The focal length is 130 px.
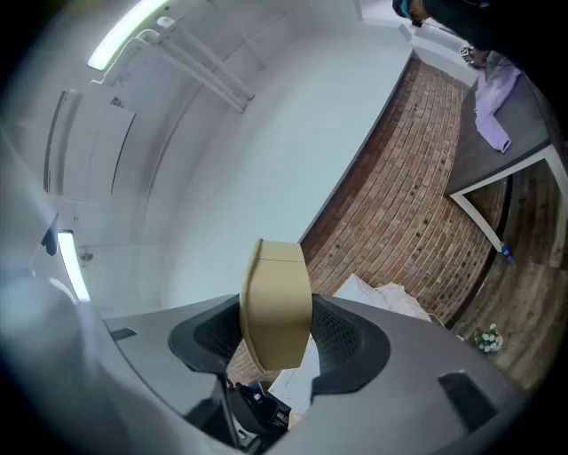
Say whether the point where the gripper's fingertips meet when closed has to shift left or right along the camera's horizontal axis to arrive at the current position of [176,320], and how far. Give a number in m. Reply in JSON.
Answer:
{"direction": "left", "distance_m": 0.049}

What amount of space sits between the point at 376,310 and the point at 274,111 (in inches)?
60.72

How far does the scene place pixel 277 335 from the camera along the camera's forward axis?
0.090m

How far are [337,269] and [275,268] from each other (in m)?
0.964

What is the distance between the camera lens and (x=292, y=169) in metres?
0.962

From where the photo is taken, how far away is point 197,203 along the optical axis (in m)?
1.477

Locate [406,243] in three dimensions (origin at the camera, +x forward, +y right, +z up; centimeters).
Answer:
(73.5, 83.6, -10.9)

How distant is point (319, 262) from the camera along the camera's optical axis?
3.261ft

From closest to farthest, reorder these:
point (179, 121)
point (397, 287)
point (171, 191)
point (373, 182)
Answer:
point (397, 287)
point (373, 182)
point (179, 121)
point (171, 191)

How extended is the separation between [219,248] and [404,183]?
5.490 ft

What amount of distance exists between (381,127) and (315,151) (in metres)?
0.620

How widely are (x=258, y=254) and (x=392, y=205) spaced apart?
104.5 centimetres

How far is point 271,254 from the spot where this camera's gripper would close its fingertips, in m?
0.031

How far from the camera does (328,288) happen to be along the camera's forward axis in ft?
3.132

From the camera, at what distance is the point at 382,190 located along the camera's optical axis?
814 millimetres

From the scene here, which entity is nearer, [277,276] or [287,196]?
[277,276]

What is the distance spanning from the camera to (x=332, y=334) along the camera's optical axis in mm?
73

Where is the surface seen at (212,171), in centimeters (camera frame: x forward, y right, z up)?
(137.4, -82.5, 64.5)

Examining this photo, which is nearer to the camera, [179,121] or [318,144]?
[318,144]

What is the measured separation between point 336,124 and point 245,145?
0.856 meters

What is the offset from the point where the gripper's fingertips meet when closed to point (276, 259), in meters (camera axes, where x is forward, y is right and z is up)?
(0.002, 0.001, 0.027)

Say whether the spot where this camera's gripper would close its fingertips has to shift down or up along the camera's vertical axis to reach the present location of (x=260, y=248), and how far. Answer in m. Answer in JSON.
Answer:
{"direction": "up", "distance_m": 0.036}

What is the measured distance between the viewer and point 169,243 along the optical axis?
1.796 meters

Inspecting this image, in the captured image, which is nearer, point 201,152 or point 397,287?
point 397,287

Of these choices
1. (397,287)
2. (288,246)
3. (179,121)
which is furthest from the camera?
(179,121)

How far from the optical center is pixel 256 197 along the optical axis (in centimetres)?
109.0

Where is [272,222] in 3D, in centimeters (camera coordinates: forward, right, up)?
(101.7, -9.4, 4.1)
